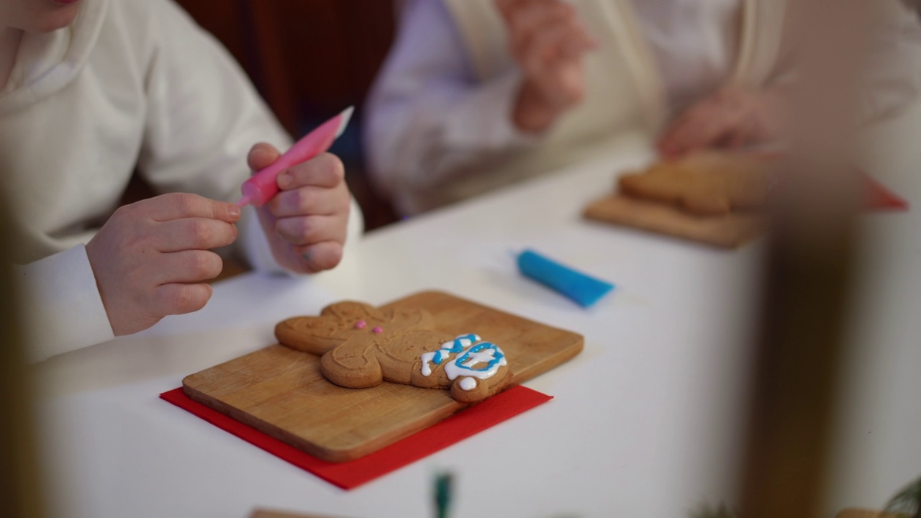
Input: Between the red paper napkin at pixel [384, 455] and the blue piping bag at pixel [563, 278], which is nearer the lens?
Output: The red paper napkin.
